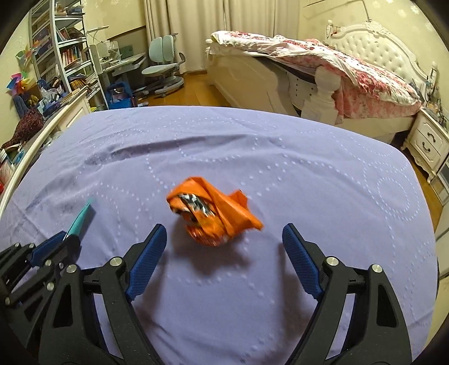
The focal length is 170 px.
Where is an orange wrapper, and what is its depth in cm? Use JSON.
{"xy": [215, 217], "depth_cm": 10.4}
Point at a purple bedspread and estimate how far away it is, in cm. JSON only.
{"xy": [233, 303], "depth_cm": 9.4}
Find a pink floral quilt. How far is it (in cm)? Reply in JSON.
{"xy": [356, 98], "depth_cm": 49.9}
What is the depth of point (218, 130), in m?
0.213
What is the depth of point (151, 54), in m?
1.689
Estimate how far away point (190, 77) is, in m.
2.325
